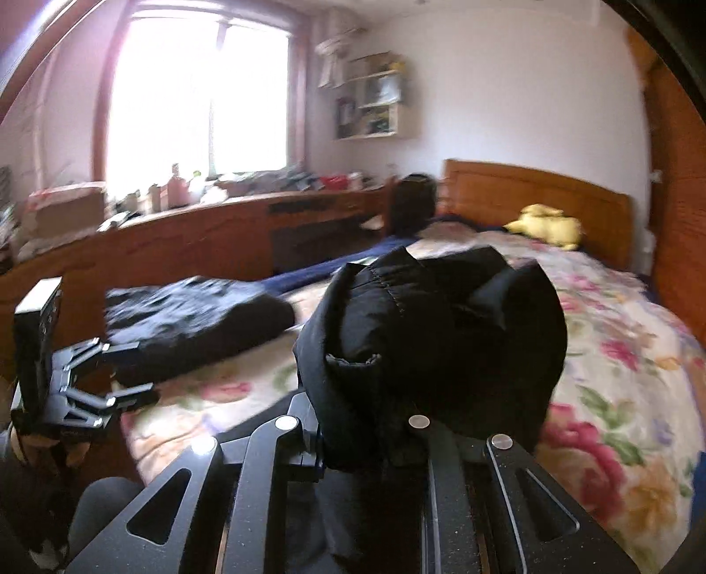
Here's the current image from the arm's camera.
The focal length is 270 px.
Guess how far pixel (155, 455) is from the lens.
22.3 cm
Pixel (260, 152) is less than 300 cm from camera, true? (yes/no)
yes
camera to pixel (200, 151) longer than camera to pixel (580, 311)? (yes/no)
yes
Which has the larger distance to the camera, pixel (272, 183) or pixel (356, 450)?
pixel (272, 183)
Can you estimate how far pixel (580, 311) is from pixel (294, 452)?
87.8 cm
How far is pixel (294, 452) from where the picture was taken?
6.8 cm
